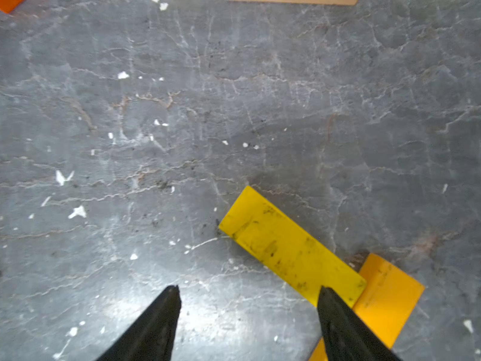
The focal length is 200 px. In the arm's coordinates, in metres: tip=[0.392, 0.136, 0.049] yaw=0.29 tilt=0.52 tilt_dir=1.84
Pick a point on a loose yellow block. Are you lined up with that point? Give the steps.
Loose yellow block: pixel (289, 249)
Spot straight below the gripper: (252, 265)
Gap right in the image ≈ 0.022 m
Gap up in the image ≈ 0.013 m
Image right, in the arm's axes = (cos(yaw), sin(yaw)) = (cos(0.29), sin(0.29)) = (0.958, 0.286)
Image up, in the arm's axes = (-sin(yaw), cos(yaw)) = (-0.286, 0.958)
Move = gap right * image right + gap up * image up = 0.022 * (0.958, 0.286) + 0.013 * (-0.286, 0.958) = (0.017, 0.019) m
Target = tip + move = (0.392, 0.136) + (0.017, 0.019) = (0.409, 0.155) m
Length of the move = sqrt(0.017^2 + 0.019^2) = 0.025 m
Lined up (within 0.02 m)? 0.025 >= 0.02, so no
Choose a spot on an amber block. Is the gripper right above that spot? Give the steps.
Amber block: pixel (385, 297)
Spot straight below the gripper: (252, 265)
Gap right in the image ≈ 0.079 m
Gap up in the image ≈ -0.012 m
Image right, in the arm's axes = (cos(yaw), sin(yaw)) = (cos(0.29), sin(0.29)) = (0.958, 0.286)
Image up, in the arm's axes = (-sin(yaw), cos(yaw)) = (-0.286, 0.958)
Move = gap right * image right + gap up * image up = 0.079 * (0.958, 0.286) + (-0.012) * (-0.286, 0.958) = (0.079, 0.011) m
Target = tip + move = (0.392, 0.136) + (0.079, 0.011) = (0.471, 0.147) m
Length of the move = sqrt(0.079^2 + 0.011^2) = 0.080 m
Lined up (within 0.02 m)? 0.080 >= 0.02, so no
